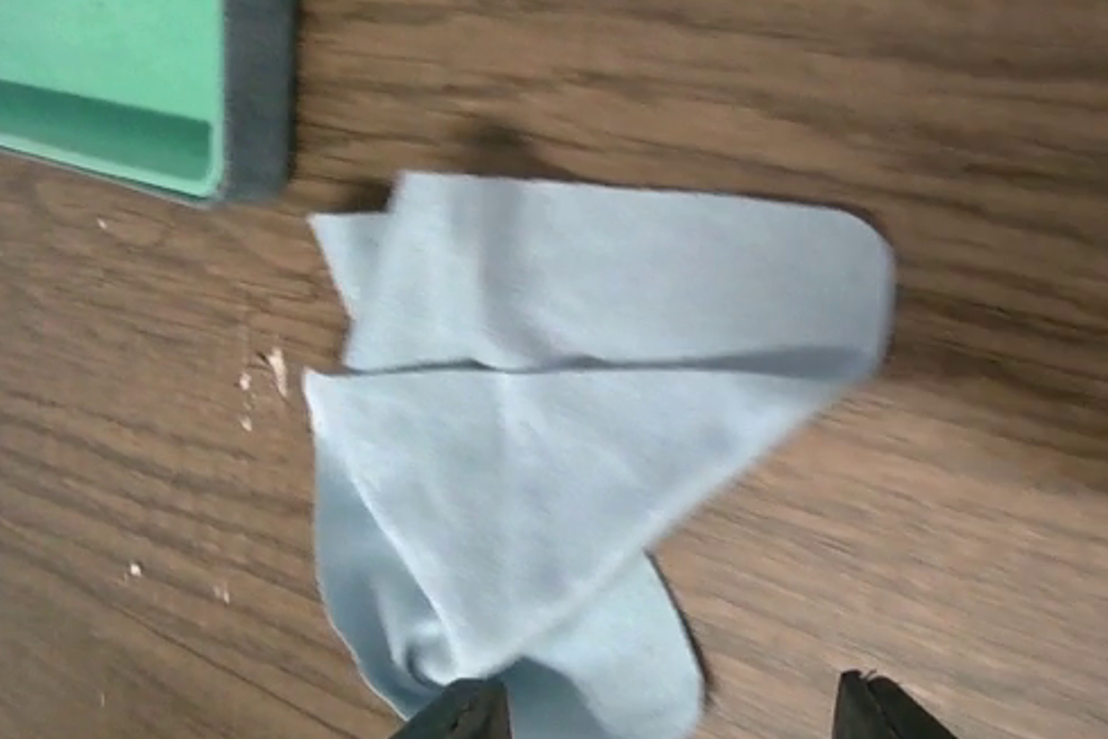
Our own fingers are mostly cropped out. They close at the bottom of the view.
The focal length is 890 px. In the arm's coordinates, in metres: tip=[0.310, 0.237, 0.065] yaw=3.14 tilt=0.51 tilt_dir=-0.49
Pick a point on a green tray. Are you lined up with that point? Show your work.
Green tray: pixel (118, 1)
Spot straight below the gripper: (813, 567)
Error right in the picture ≈ -0.148 m
Error up in the picture ≈ 0.099 m
Picture right, in the arm's axes = (cos(yaw), sin(yaw)) = (cos(3.14), sin(3.14)) = (-1.000, 0.002)
Picture up, in the arm's axes = (-sin(yaw), cos(yaw)) = (-0.002, -1.000)
Move = error right × picture right + error up × picture up = -0.148 × (-1.000, 0.002) + 0.099 × (-0.002, -1.000) = (0.148, -0.099) m
Goal = tip + move = (0.310, 0.237) + (0.148, -0.099) = (0.458, 0.138) m
Distance to move = √(0.148² + (-0.099)²) = 0.178 m
Lined up (within 0.02 m)? 0.178 ≥ 0.02, so no
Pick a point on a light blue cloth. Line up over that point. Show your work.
Light blue cloth: pixel (576, 354)
Spot straight below the gripper: (813, 567)
Error right in the picture ≈ -0.041 m
Error up in the picture ≈ 0.031 m
Picture right, in the arm's axes = (cos(yaw), sin(yaw)) = (cos(3.14), sin(3.14)) = (-1.000, 0.002)
Picture up, in the arm's axes = (-sin(yaw), cos(yaw)) = (-0.002, -1.000)
Move = error right × picture right + error up × picture up = -0.041 × (-1.000, 0.002) + 0.031 × (-0.002, -1.000) = (0.041, -0.031) m
Goal = tip + move = (0.310, 0.237) + (0.041, -0.031) = (0.351, 0.206) m
Distance to move = √(0.041² + (-0.031)²) = 0.051 m
Lined up already (within 0.02 m)? 0.051 ≥ 0.02, so no
